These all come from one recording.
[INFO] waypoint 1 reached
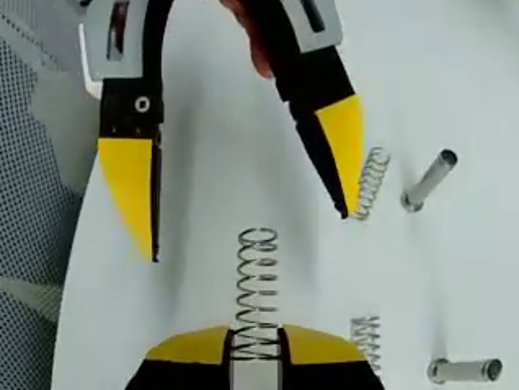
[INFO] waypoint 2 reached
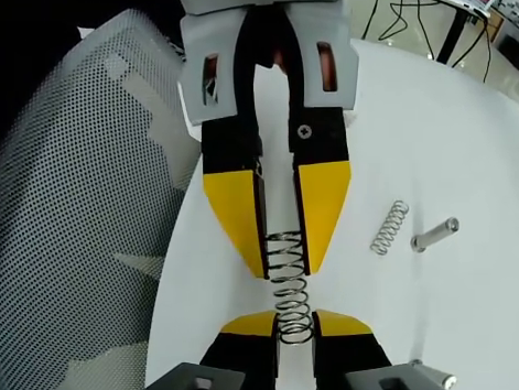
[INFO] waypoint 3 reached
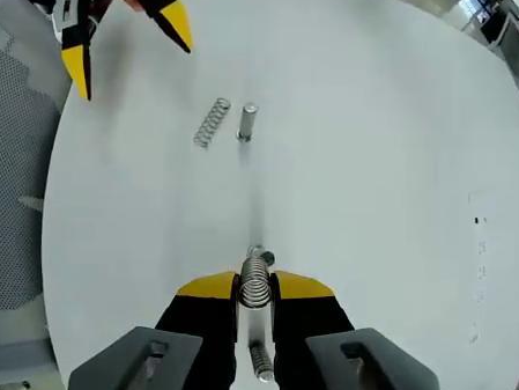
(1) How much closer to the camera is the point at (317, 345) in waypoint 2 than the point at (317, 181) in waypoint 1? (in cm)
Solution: 16.2 cm
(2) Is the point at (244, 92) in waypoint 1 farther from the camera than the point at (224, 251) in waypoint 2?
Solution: Yes
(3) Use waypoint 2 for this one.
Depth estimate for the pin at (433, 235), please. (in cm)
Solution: 14.2 cm
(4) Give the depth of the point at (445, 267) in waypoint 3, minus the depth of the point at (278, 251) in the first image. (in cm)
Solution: 3.9 cm
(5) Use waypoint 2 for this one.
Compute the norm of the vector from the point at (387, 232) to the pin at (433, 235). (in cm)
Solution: 4.5 cm
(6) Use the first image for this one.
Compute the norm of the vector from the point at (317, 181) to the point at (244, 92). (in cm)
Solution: 9.6 cm
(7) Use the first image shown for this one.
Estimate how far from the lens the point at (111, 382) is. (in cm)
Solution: 16.9 cm
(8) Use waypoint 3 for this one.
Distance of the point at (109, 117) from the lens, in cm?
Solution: 22.3 cm
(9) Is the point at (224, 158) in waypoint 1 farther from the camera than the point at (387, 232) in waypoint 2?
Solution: Yes
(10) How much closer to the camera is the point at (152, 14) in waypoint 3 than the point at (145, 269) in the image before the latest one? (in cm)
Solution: 6.2 cm
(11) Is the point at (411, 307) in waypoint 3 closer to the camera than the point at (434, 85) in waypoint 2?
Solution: Yes
